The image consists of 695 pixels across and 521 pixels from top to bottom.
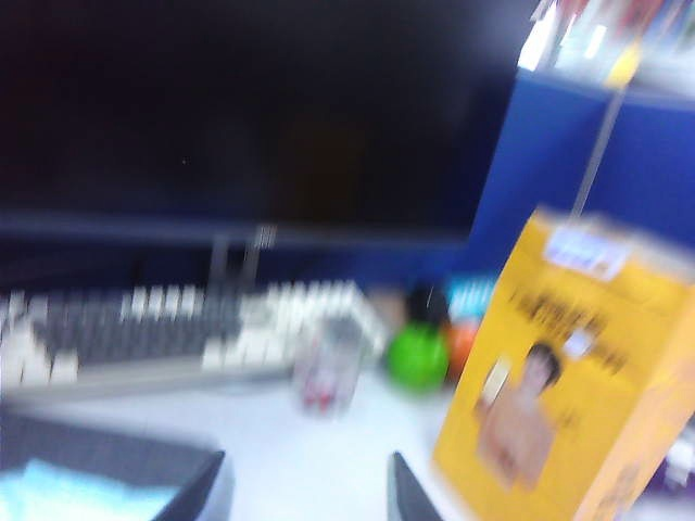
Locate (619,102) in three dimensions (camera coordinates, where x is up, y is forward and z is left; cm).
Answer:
(29.1, 90.4, -47.9)

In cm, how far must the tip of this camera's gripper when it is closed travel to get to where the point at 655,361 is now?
30.2

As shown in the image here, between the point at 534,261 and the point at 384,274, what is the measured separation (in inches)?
17.60

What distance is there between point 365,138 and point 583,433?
1.241ft

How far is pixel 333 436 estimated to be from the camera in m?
0.525

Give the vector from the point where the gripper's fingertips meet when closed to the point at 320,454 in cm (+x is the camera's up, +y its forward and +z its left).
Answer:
(-15.5, 40.1, 2.7)

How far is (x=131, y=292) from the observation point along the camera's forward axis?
2.190ft

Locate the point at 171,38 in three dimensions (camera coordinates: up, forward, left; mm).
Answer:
(202, 448, 168)

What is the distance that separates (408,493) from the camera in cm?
8.2

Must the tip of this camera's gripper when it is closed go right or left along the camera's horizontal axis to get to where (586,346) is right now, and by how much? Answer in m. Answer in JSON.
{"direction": "right", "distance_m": 0.177}

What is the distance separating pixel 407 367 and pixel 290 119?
0.322m

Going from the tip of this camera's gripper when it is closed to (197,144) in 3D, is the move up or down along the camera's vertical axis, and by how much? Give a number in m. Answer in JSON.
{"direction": "up", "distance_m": 0.155}

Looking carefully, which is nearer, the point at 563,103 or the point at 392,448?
the point at 392,448

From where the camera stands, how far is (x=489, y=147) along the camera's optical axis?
66.5 cm

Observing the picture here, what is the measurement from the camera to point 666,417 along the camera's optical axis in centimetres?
36.2

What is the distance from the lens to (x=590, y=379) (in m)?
0.356

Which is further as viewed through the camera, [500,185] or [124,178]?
[500,185]

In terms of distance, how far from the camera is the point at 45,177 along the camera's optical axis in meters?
0.447

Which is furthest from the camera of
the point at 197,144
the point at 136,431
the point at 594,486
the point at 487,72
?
the point at 487,72

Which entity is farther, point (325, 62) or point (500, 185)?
point (500, 185)

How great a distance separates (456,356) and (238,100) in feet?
1.345

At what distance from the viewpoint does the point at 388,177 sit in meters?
0.612

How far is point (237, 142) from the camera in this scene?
1.678 feet

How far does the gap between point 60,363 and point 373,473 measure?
331mm

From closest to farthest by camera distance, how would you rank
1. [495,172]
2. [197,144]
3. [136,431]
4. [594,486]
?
1. [594,486]
2. [136,431]
3. [197,144]
4. [495,172]

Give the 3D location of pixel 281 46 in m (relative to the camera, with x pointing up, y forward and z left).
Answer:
(0.215, 0.493, 0.075)

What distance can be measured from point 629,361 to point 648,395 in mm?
25
